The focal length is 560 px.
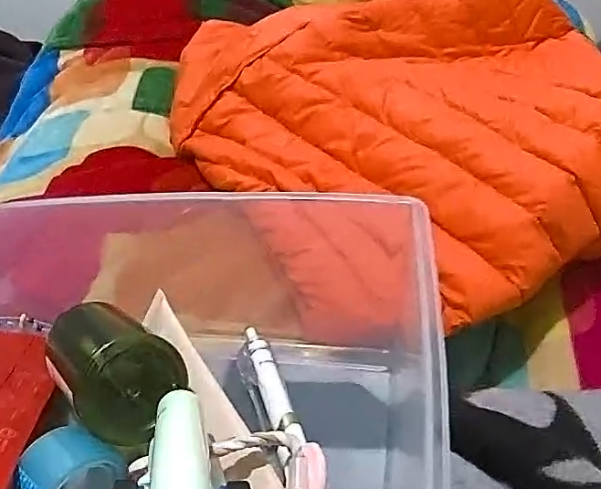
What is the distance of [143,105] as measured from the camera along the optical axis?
1.975ft

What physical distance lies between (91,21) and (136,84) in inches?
6.38

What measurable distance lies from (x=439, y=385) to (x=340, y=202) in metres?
0.09

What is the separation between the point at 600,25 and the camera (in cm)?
148.6

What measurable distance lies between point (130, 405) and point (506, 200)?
28.8 cm

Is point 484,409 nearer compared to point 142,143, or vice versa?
point 484,409

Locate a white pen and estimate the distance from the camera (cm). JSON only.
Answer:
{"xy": [277, 387], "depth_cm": 21.0}

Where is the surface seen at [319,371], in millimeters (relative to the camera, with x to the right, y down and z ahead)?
(8, 52, 231)

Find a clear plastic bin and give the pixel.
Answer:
(423, 323)

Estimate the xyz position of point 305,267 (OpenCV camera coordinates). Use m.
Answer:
(0.002, 0.009, 0.220)

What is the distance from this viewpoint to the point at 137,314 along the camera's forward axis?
239 mm

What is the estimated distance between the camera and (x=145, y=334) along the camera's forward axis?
181 mm

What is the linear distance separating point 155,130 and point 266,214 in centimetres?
40.7

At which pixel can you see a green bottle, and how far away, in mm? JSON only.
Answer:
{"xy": [121, 373], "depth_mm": 170}

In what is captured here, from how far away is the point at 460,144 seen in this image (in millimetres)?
393

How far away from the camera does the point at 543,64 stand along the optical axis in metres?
0.46

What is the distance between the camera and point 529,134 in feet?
1.26

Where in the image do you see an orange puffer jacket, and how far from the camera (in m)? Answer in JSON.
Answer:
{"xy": [432, 122], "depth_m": 0.410}

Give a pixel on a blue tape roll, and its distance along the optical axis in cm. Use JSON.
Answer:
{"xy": [67, 473], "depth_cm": 15.0}

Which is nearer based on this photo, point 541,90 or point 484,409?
point 484,409

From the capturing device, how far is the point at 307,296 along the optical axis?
228 mm

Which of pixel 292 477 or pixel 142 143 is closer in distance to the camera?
pixel 292 477
